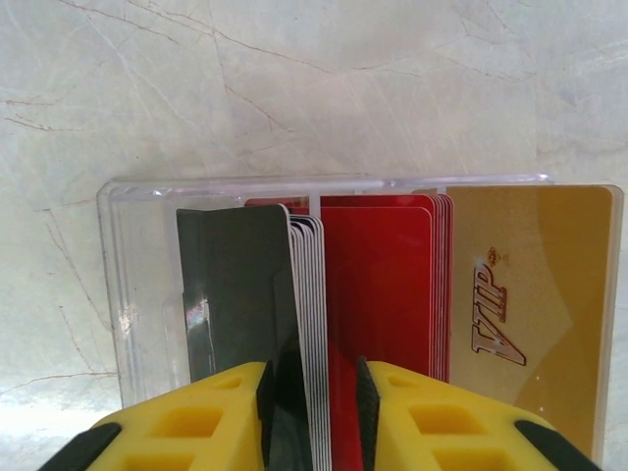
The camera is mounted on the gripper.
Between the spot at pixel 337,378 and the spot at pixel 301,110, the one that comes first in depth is the spot at pixel 337,378.
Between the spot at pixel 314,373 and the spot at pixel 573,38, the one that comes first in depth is the spot at pixel 314,373.
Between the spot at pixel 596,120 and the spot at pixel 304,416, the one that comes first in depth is the spot at pixel 304,416.
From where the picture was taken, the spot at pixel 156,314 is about 13 centimetres away.
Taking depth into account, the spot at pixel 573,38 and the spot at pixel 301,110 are 15 centimetres apart.
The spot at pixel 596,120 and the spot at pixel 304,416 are 22 centimetres apart.
